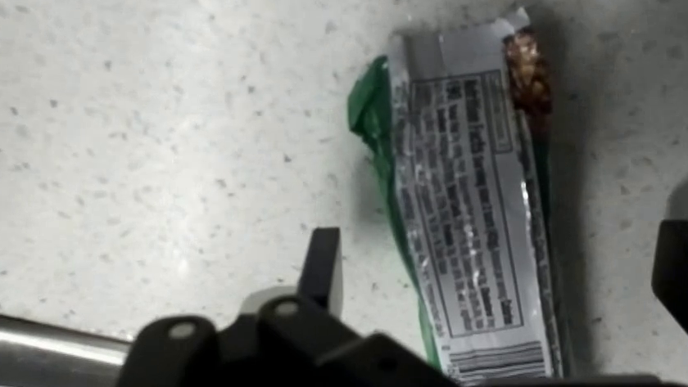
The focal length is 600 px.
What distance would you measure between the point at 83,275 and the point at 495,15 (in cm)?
15.1

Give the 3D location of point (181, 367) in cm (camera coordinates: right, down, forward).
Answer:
(-2.6, 2.8, 9.9)

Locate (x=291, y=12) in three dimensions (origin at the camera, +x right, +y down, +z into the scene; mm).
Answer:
(-13, -44, 145)

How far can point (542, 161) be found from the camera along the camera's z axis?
0.448ft

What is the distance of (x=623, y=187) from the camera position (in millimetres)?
157

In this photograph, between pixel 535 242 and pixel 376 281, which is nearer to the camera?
pixel 535 242

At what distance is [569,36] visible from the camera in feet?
0.45

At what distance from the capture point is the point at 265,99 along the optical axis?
0.519 ft

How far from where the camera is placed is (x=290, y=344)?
104 millimetres

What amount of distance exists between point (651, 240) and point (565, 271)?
0.083ft

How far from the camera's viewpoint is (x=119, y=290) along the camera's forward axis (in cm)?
20.1

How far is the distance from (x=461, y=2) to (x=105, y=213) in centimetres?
12.1

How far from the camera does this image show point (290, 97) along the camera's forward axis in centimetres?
15.7

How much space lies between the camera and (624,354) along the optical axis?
18.8 centimetres

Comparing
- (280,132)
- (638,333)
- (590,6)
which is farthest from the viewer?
(638,333)

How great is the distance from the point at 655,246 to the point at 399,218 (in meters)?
0.08

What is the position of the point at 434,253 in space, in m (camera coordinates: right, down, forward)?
(0.022, 0.015, 0.146)

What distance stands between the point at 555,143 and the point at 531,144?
0.02m

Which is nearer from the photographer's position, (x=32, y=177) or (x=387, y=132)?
(x=387, y=132)

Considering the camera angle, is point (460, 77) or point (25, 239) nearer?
point (460, 77)

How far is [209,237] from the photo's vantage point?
0.18m

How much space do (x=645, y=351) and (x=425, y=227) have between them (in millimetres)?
98

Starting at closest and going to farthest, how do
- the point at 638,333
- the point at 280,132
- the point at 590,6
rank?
the point at 590,6 < the point at 280,132 < the point at 638,333
